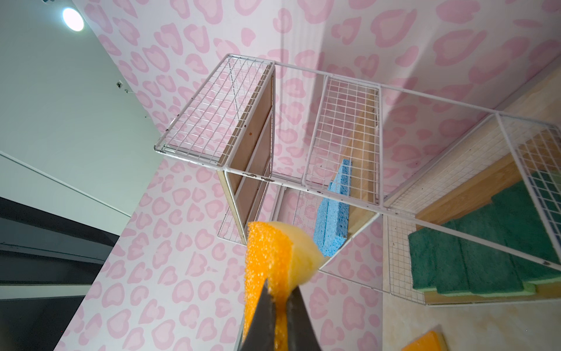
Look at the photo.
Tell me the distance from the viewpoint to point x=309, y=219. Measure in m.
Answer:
0.788 meters
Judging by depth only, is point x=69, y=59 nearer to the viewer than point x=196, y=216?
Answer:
No
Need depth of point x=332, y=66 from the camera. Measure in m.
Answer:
0.416 meters
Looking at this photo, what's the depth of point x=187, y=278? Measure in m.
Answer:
0.688 meters
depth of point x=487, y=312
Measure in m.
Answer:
0.303 meters
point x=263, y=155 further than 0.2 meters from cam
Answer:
Yes
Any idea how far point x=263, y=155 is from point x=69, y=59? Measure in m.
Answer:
1.884 meters
